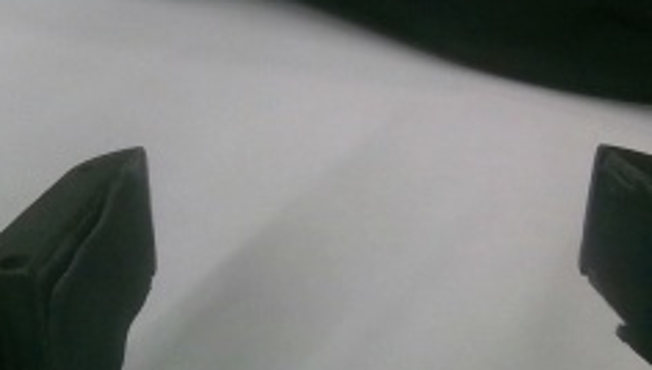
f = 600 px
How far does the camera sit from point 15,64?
157 millimetres.
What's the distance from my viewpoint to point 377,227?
154 millimetres.
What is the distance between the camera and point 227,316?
136 millimetres.
